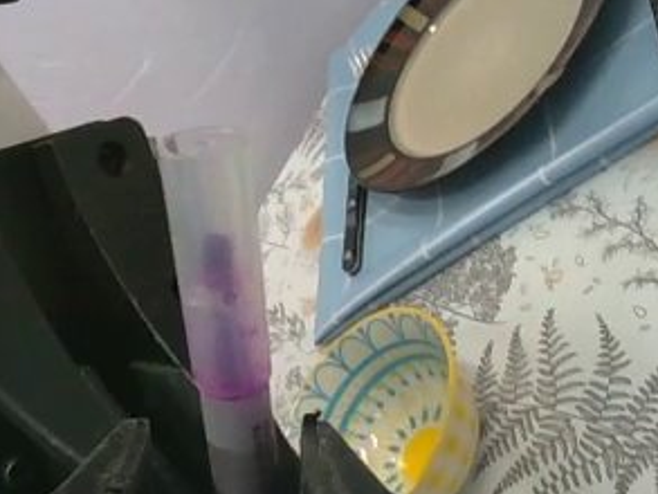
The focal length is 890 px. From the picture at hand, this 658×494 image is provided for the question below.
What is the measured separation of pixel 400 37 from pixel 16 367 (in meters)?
0.556

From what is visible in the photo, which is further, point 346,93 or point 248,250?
point 346,93

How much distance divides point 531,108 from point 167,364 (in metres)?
0.407

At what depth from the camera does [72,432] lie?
14.9cm

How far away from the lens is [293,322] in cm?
63.4

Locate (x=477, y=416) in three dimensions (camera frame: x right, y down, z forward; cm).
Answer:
(6.8, 7.9, 41.2)

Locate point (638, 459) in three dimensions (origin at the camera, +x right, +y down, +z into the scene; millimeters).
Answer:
(125, 86, 364)

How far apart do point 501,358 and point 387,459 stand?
79 mm

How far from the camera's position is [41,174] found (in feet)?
0.597

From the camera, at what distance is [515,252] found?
0.488 metres

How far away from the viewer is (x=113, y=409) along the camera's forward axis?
154 millimetres

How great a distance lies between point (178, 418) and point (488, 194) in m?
0.385

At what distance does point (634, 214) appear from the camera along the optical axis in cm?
43.8

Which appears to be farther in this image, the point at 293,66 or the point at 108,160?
the point at 293,66

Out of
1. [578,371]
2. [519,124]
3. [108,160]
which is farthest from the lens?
[519,124]

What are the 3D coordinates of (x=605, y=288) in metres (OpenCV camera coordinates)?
(0.128, 0.020, 0.426)

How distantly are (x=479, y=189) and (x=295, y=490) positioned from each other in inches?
15.94

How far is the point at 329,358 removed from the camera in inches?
18.65

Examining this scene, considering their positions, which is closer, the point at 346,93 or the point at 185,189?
the point at 185,189

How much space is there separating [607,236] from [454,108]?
0.172 meters

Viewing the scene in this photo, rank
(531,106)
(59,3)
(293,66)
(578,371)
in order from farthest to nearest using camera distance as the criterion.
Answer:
(293,66), (59,3), (531,106), (578,371)

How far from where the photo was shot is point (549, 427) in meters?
0.407

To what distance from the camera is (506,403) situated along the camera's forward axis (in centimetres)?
43.6
